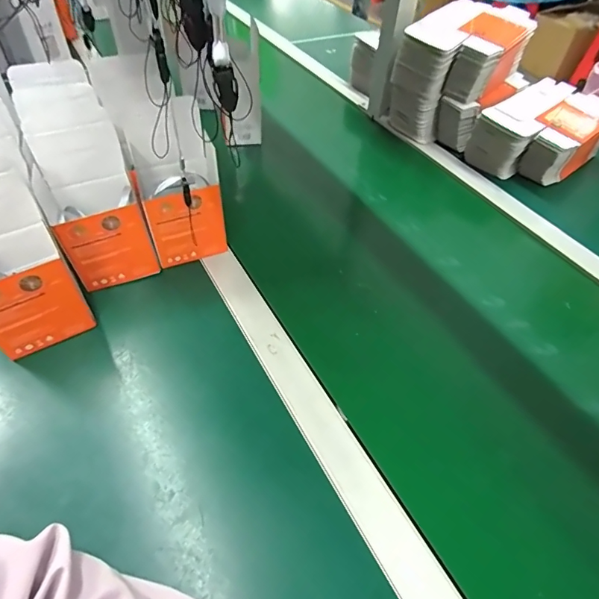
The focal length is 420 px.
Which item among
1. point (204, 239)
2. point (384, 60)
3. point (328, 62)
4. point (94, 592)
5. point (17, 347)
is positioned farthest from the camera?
point (328, 62)

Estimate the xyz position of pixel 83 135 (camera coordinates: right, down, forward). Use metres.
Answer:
(-0.221, -0.167, 0.434)

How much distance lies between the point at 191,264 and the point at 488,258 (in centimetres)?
60.7

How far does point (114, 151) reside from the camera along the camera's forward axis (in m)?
0.452

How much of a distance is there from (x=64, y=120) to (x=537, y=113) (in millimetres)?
698

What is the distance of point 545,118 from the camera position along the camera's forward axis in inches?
27.10

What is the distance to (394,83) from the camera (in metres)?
0.752

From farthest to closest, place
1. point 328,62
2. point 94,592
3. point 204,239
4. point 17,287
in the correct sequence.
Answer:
1. point 328,62
2. point 204,239
3. point 17,287
4. point 94,592

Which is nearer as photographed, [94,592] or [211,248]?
[94,592]

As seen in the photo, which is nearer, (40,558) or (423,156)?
(40,558)

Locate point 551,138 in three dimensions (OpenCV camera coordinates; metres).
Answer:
(0.392, -0.250, 0.662)

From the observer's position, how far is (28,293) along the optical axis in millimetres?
395

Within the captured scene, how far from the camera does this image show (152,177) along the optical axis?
0.507 metres

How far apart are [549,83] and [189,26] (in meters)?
0.768

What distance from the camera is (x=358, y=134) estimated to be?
0.919 m

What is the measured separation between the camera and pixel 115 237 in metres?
0.465

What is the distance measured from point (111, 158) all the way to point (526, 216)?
594 millimetres

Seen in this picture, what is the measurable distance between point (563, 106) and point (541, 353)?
19.02 inches

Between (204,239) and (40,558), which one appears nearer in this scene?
(40,558)

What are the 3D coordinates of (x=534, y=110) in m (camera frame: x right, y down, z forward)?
(0.386, -0.310, 0.701)

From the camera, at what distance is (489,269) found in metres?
0.860

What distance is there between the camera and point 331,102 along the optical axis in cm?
102.4

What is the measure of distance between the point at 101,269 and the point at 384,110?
2.001 feet
